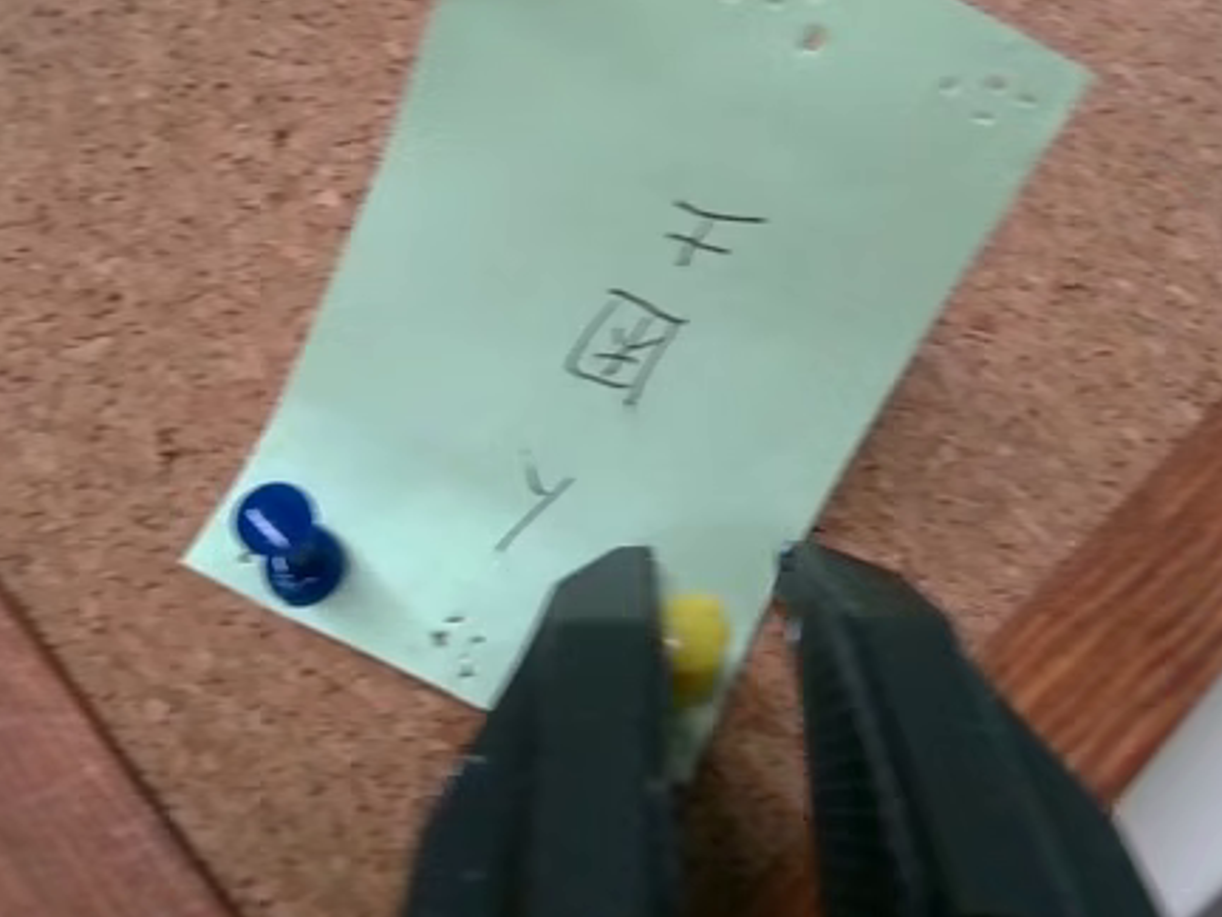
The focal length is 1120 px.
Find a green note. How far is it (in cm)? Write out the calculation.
Position in the image: (708, 154)
Edge pixels: (377, 179), (861, 431)
Size in pixels = sqrt((861 - 377)^2 + (431 - 179)^2) = 546 px
Real size ≈ 5.1 cm
Distance from the camera = focal length * real size / size in pixels = 1120 * 5.1 / 546 = 10.5 cm
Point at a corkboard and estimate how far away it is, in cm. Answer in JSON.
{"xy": [60, 83], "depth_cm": 12.6}
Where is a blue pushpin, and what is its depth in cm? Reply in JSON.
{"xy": [278, 530], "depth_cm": 9.3}
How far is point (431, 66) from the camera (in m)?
0.10
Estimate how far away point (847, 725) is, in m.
0.08
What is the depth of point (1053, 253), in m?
0.14
